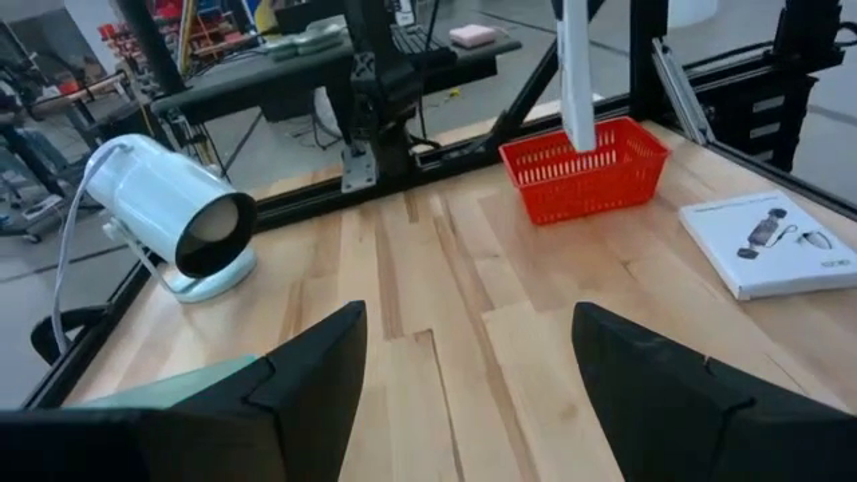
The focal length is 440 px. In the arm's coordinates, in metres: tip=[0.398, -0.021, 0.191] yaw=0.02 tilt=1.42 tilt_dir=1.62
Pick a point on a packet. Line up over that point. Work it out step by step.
Packet: at (577, 74)
Spot straight below the gripper: below the image
Error right in the image ≈ 0.105 m
Error up in the image ≈ 0.270 m
Image right, in the arm's axes = (cos(yaw), sin(yaw)) = (cos(0.02), sin(0.02)) = (1.000, 0.020)
Image up, in the arm's axes = (-sin(yaw), cos(yaw)) = (-0.020, 1.000)
Move = error right × image right + error up × image up = 0.105 × (1.000, 0.020) + 0.270 × (-0.020, 1.000) = (0.100, 0.272) m
New position = tip + move = (0.398, -0.021) + (0.100, 0.272) = (0.498, 0.251) m
Length of the move = √(0.100² + 0.272²) = 0.290 m
Lined up to begin with (within 0.02 m)? 0.290 ≥ 0.02, so no
